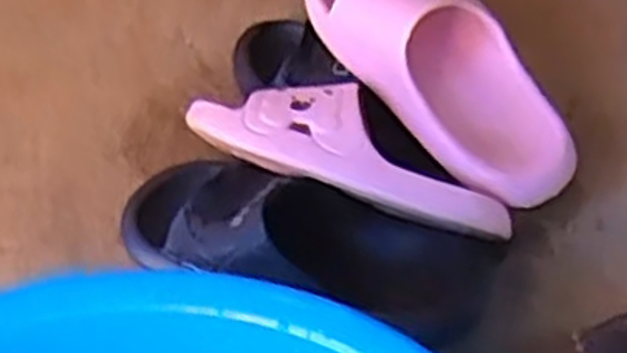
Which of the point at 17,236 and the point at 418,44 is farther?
the point at 17,236

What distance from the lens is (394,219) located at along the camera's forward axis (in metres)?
0.711

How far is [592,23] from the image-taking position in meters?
0.864

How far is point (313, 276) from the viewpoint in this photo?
2.235 feet

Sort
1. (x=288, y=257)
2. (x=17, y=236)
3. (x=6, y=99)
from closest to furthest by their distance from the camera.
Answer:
(x=288, y=257), (x=17, y=236), (x=6, y=99)

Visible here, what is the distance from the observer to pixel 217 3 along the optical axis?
92.1 centimetres

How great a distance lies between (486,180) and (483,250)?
0.171 feet

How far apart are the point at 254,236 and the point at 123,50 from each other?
11.64 inches

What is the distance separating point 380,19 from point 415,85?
2.14 inches

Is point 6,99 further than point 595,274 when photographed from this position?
Yes

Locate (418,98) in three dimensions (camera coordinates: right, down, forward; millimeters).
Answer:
(73, -54, 700)

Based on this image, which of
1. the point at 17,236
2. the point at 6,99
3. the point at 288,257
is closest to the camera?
the point at 288,257

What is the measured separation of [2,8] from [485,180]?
1.636 ft

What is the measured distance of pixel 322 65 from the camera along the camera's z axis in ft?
2.535

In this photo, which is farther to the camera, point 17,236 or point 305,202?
point 17,236

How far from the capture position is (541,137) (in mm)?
696

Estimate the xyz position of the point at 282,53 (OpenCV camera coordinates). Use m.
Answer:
(-0.025, -0.102, 0.834)

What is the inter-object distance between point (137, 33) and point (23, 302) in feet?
1.355

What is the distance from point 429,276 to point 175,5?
1.221 feet

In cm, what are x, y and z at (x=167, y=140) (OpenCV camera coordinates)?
(-11.8, -3.0, 82.3)

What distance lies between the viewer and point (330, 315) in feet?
1.703

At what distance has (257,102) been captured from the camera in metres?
0.713

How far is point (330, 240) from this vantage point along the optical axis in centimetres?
69.6
